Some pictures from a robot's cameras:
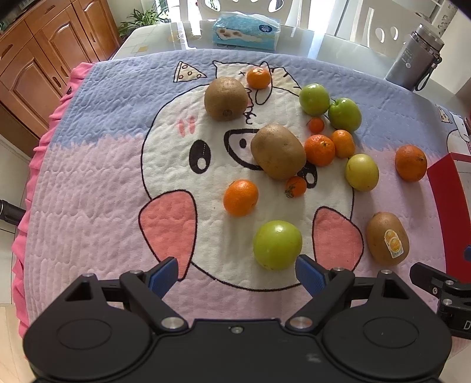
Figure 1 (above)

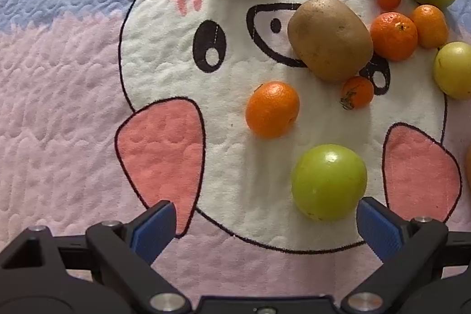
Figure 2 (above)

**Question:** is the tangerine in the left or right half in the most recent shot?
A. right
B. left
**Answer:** A. right

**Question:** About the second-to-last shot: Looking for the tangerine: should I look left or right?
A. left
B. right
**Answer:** B. right

